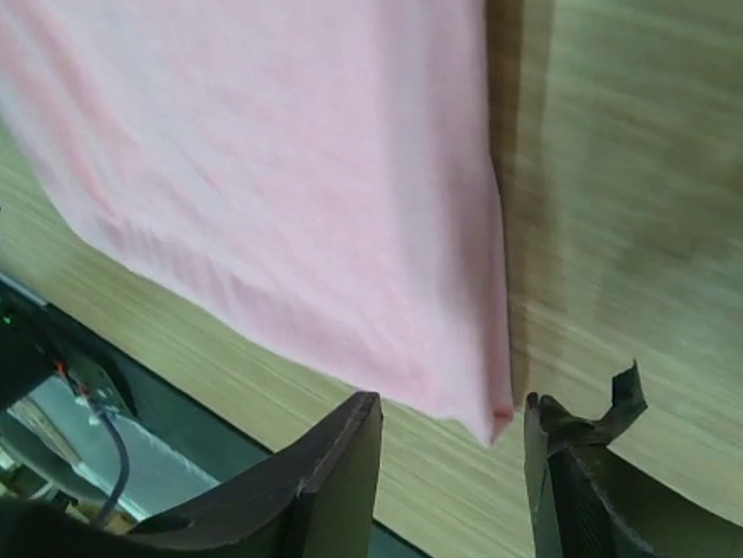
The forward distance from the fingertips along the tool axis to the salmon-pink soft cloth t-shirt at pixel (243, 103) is 69 millimetres.
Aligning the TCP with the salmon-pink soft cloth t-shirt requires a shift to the left.
